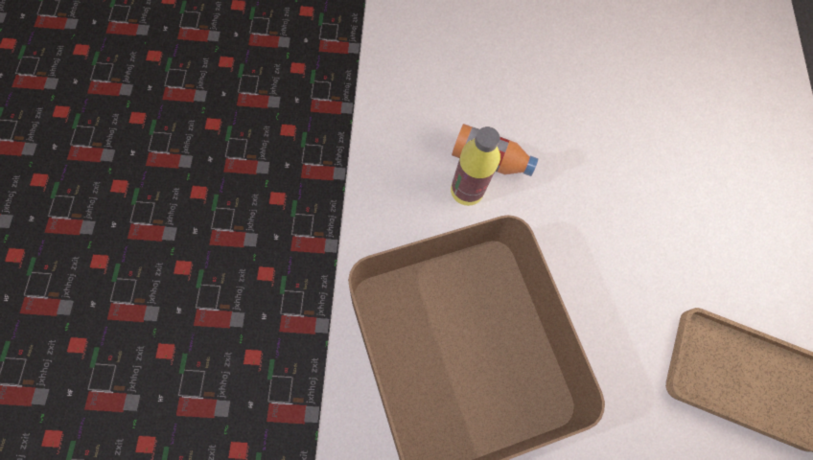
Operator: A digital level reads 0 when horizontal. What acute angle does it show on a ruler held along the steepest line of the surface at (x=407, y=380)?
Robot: around 0 deg
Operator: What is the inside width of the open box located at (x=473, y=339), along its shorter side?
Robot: around 24.5 cm
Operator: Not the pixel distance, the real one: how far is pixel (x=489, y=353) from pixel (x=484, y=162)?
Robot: around 26.4 cm
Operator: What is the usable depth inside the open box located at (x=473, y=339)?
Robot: around 9.8 cm
